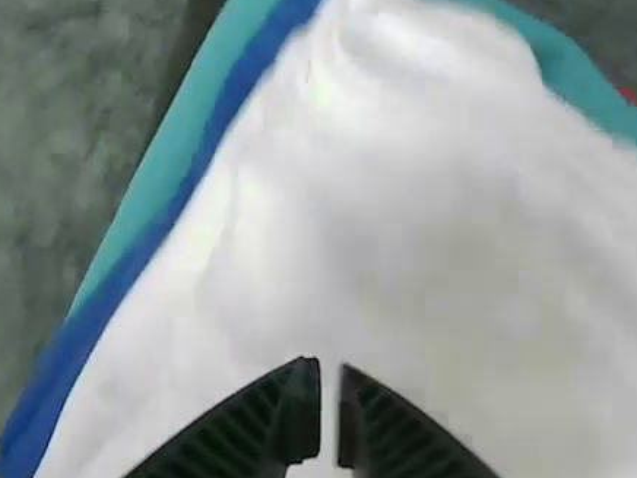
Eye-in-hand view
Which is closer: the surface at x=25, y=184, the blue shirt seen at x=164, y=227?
the blue shirt seen at x=164, y=227
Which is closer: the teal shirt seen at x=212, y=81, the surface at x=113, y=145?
the teal shirt seen at x=212, y=81
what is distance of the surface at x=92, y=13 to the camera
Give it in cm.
21.9 centimetres
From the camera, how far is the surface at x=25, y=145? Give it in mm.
221 millimetres
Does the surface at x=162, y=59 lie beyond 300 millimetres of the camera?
no
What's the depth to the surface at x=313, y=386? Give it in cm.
12.6 centimetres
